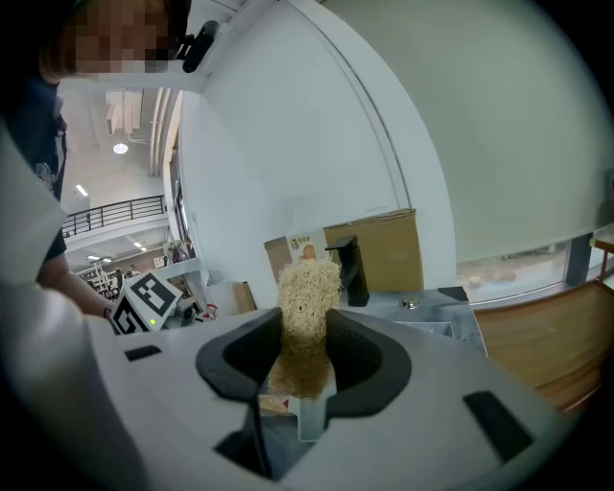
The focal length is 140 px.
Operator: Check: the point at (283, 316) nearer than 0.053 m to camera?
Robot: no
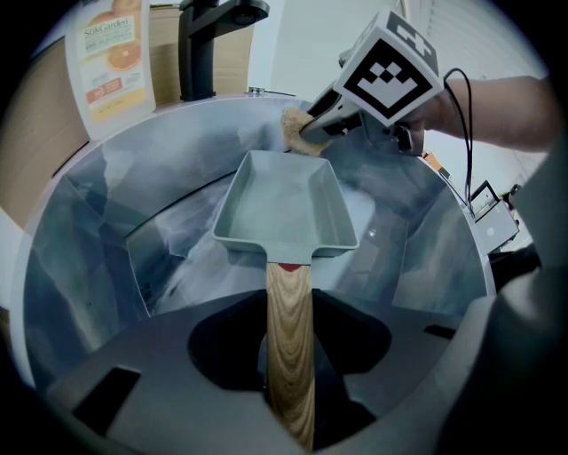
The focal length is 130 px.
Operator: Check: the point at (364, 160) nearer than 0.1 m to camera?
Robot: no
